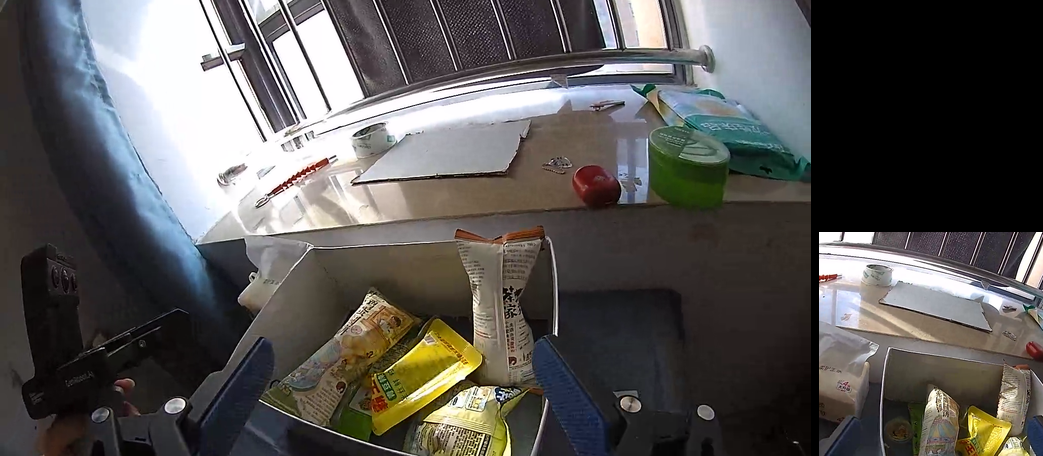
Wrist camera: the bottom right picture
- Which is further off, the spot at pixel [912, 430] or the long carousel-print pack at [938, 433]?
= spot at pixel [912, 430]
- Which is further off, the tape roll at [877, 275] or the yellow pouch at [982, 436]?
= tape roll
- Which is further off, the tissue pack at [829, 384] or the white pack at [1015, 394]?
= white pack
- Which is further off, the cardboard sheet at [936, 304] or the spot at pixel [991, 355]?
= cardboard sheet at [936, 304]
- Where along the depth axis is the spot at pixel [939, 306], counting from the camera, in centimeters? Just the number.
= 52.6
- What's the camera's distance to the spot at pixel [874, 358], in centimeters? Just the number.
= 35.8
